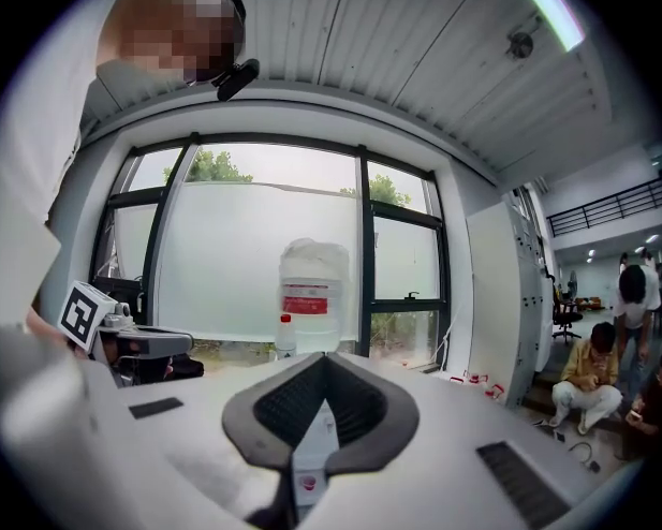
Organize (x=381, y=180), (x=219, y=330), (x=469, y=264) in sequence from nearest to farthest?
(x=219, y=330), (x=469, y=264), (x=381, y=180)

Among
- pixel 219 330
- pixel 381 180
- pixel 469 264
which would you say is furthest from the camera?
pixel 381 180

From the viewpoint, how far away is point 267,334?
1046mm

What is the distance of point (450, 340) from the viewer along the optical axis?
4.120 feet

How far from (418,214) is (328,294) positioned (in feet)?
4.486

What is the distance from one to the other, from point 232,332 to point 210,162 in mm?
1456

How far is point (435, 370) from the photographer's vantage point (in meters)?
1.229

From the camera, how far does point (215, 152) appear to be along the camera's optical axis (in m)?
1.138

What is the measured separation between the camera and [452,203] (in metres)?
1.370

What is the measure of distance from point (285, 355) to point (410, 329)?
1309mm

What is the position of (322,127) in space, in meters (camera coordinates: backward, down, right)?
(-1.198, -1.232, -0.075)

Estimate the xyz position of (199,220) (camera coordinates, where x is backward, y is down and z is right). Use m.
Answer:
(-1.029, -0.350, -1.019)

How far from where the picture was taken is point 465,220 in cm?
122.8

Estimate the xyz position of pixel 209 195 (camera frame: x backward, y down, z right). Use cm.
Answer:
(-107.1, -56.2, -97.3)

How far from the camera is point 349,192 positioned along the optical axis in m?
1.370

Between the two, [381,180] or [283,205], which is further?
[381,180]

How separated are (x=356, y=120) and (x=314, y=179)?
648mm

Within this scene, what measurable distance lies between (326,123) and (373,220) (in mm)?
962

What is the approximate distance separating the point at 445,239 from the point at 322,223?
4.082 feet

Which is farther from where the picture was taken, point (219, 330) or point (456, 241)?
point (456, 241)

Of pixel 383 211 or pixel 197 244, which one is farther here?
pixel 383 211

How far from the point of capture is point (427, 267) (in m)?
1.414

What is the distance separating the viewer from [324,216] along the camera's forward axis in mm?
1267
